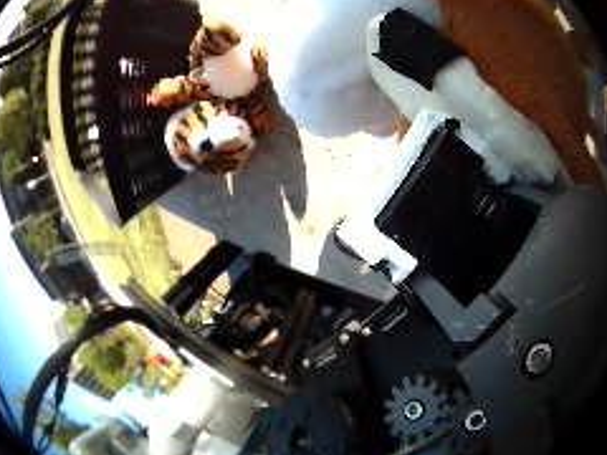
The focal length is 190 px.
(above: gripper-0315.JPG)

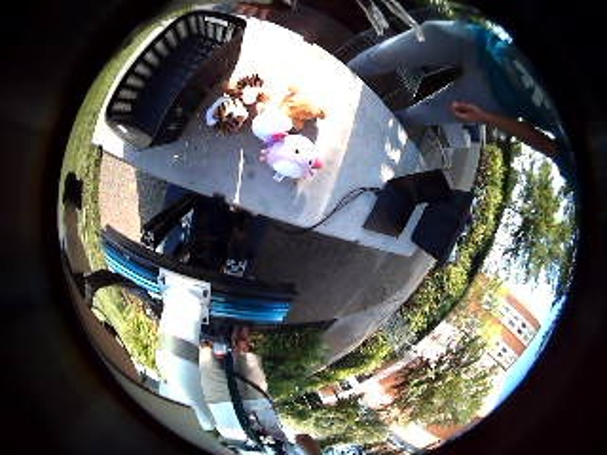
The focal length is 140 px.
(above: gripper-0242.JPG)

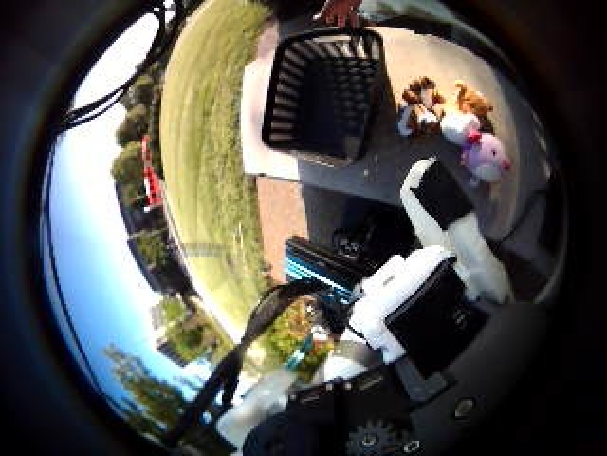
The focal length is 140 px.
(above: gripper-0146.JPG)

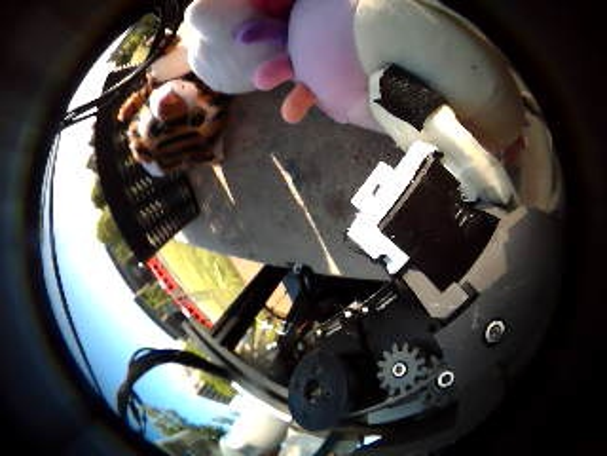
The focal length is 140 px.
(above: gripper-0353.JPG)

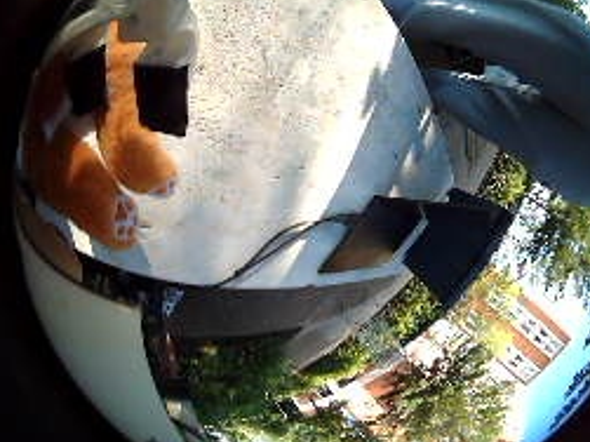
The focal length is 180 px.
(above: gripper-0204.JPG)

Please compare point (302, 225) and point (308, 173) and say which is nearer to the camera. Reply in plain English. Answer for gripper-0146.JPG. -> Point (308, 173) is closer.
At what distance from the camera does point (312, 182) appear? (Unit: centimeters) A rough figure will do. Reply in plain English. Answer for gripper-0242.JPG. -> 47 centimetres from the camera.
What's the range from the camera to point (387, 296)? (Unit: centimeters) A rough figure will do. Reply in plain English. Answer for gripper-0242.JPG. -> It's roughly 237 centimetres from the lens.
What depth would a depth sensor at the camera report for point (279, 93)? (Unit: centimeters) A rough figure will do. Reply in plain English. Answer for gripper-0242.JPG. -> 29 centimetres or so.
